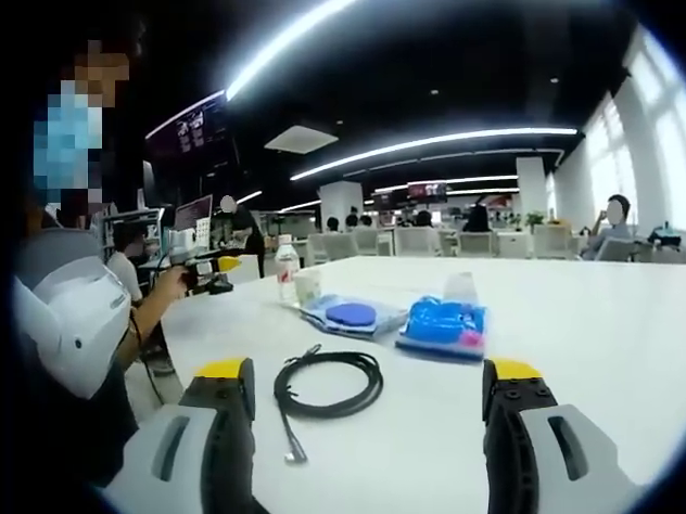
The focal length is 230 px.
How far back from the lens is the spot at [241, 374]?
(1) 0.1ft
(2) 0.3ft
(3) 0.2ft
2
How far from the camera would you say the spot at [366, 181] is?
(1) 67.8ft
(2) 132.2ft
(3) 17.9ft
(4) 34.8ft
3
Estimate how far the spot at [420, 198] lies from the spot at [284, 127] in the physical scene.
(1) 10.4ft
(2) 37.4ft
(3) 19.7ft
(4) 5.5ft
1
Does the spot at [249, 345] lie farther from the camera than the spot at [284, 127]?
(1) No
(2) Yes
1
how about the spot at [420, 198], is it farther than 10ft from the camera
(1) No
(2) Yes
2
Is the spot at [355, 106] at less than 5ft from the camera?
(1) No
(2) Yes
1
